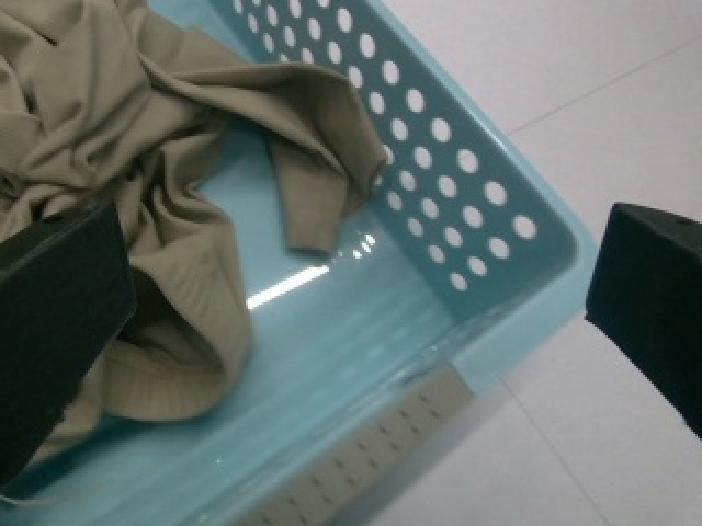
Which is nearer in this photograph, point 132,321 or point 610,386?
point 132,321

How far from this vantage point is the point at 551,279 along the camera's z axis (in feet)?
0.466

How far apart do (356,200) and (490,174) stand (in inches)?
2.97

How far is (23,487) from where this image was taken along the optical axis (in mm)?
154

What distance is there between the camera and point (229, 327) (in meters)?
0.162

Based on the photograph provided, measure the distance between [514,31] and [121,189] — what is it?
0.856ft

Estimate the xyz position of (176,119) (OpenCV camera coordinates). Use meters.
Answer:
(-0.071, -0.058, 0.189)

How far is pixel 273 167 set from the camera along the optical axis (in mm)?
225

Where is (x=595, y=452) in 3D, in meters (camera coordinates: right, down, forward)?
(0.104, 0.081, 0.208)

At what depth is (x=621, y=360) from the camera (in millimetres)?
229

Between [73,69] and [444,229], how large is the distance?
14.4cm

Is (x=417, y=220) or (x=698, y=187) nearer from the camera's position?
(x=417, y=220)

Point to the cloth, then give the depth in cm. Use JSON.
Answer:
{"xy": [80, 132], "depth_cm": 15.0}

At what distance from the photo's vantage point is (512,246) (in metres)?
0.168

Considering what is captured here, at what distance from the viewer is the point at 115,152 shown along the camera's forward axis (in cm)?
16.4

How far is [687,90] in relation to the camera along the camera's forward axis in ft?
1.051

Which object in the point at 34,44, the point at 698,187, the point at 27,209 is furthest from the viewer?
the point at 698,187

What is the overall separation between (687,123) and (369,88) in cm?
23.5
